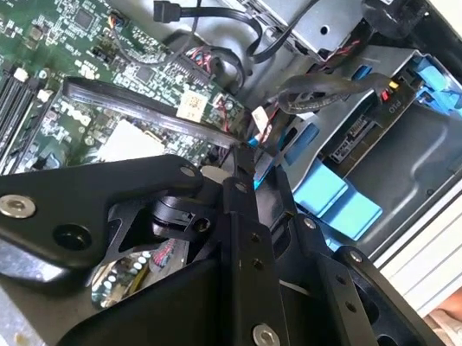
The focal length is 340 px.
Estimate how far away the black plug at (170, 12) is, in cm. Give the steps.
Physical size ≈ 1.9 cm
Endpoints: (153, 12), (181, 12)
Size in pixels = 181 - 153 = 28 px
Depth = focal length · physical size / size in pixels = 340 · 1.9 / 28 = 23.1 cm
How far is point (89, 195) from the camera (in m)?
0.079
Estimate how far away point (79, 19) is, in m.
0.263
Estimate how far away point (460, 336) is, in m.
0.580
